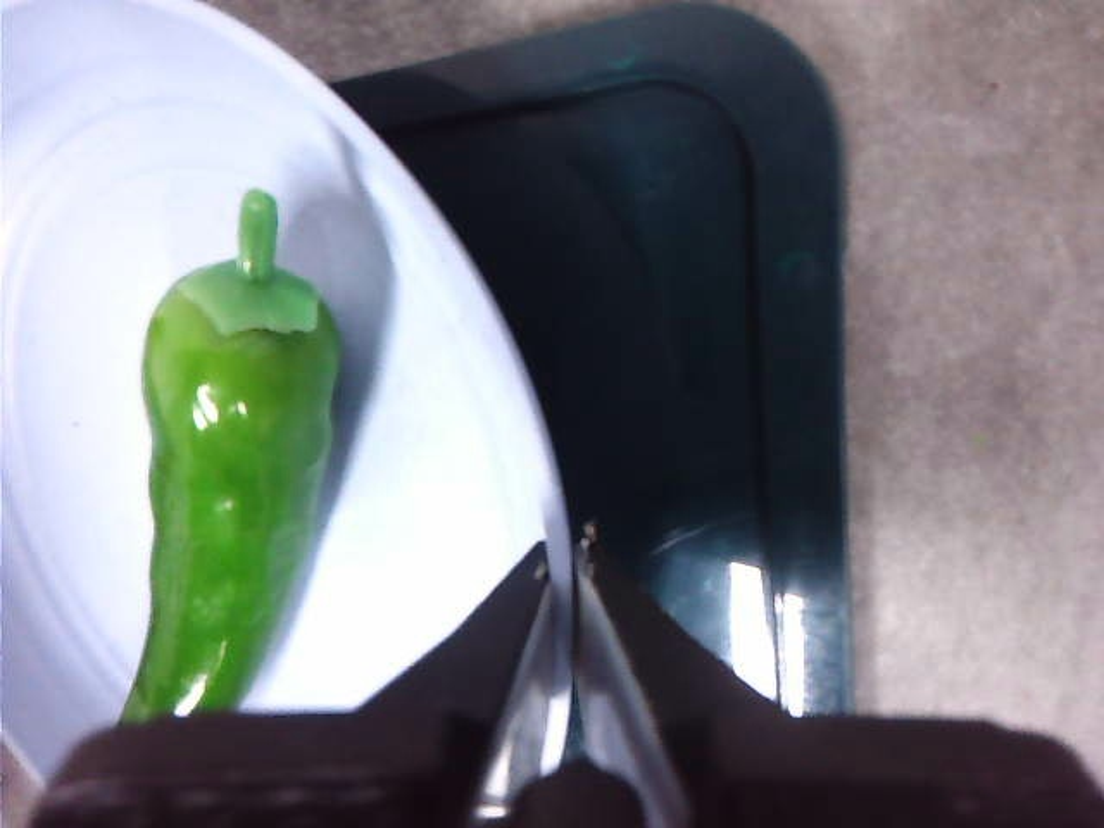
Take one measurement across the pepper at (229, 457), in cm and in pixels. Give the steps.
Real size ≈ 3.1 cm
Opposite edges: (152, 453), (324, 464)
Apparent size = √((324 − 152)² + (464 − 453)²) = 172 px
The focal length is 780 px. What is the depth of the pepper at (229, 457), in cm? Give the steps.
Distance from the camera = focal length × real size ÷ apparent size = 780 × 3.1 ÷ 172 = 14.1 cm
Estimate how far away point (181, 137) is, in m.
0.154
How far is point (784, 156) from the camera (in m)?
0.121
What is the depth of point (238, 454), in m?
0.141
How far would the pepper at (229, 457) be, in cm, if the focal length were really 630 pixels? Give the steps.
Distance from the camera = focal length × real size ÷ apparent size = 630 × 3.1 ÷ 172 = 11.4 cm
